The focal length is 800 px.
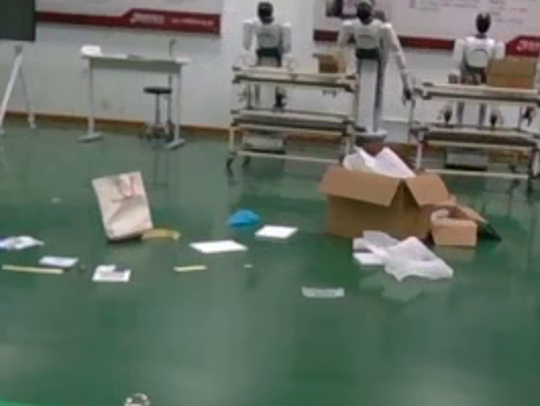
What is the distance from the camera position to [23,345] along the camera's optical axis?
301.0cm

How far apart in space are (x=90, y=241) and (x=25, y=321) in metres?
1.079

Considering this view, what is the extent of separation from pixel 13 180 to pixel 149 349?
2850 millimetres

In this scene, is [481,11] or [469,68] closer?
[469,68]

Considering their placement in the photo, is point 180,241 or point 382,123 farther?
point 382,123

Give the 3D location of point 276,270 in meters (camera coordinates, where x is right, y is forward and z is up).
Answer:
(0.035, 3.928, -0.332)

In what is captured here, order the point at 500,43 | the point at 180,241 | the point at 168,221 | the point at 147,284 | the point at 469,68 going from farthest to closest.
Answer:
the point at 500,43, the point at 469,68, the point at 168,221, the point at 180,241, the point at 147,284

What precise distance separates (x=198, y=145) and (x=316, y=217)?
2.325 metres

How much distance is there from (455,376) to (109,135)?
494.3cm

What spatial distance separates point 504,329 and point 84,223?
2439 millimetres

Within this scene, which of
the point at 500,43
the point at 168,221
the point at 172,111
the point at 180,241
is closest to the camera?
the point at 180,241

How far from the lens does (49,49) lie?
23.986 ft

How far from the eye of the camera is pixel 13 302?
3406mm

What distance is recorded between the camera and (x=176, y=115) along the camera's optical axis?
23.502 ft

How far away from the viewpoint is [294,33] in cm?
681.7

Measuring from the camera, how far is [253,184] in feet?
18.674

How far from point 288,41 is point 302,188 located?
5.394ft

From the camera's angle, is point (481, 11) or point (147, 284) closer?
point (147, 284)

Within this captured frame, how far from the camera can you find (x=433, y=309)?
3.387 metres

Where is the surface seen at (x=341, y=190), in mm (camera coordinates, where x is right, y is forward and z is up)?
(397, 4393, 65)

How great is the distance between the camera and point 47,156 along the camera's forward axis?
6239mm

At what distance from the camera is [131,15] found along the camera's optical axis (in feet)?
23.349

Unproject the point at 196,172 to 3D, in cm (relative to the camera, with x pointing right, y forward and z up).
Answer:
(-52.9, 597.3, 22.0)
